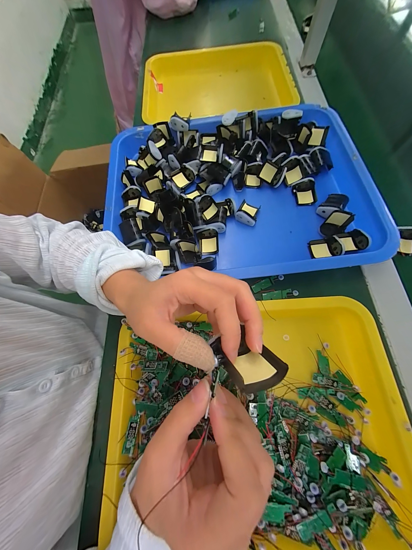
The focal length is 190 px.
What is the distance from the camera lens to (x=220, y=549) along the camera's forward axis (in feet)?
0.273

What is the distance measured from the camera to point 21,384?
18.0cm

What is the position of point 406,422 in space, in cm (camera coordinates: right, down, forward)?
(21.7, 15.9, 20.6)

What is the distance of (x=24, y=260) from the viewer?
217 mm

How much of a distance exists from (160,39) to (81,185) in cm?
66.1

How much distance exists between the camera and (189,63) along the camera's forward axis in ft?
1.555

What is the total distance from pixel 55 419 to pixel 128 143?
1.509 feet

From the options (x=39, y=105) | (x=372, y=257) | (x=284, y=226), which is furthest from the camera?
(x=39, y=105)

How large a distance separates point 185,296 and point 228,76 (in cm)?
63.7

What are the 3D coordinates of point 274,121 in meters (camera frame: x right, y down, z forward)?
(0.135, -0.300, 0.368)

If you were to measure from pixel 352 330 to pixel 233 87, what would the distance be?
63.6 cm

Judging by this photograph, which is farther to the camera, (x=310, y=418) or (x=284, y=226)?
(x=284, y=226)

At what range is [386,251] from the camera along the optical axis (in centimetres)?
25.8

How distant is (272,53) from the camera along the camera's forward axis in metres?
0.445

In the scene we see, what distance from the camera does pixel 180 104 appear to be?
0.519m

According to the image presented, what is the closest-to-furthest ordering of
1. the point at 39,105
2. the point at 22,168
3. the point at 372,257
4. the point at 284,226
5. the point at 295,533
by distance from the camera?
the point at 295,533 → the point at 372,257 → the point at 284,226 → the point at 22,168 → the point at 39,105

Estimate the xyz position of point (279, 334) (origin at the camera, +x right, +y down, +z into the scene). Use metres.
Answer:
(0.104, 0.085, 0.270)

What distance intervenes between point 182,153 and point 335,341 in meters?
0.426

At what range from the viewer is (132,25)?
0.654 m

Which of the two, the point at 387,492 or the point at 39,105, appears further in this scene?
the point at 39,105

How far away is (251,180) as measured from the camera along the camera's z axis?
35.7cm

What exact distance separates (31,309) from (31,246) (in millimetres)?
74
